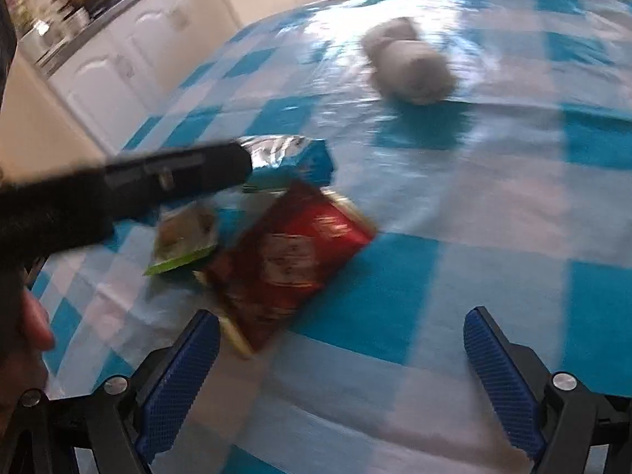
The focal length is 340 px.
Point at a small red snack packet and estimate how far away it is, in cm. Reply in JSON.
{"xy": [310, 233], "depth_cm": 14.3}
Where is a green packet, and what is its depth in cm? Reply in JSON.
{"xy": [187, 233], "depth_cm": 18.5}
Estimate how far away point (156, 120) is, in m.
0.355
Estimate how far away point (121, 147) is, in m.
1.264
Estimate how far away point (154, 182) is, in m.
0.097
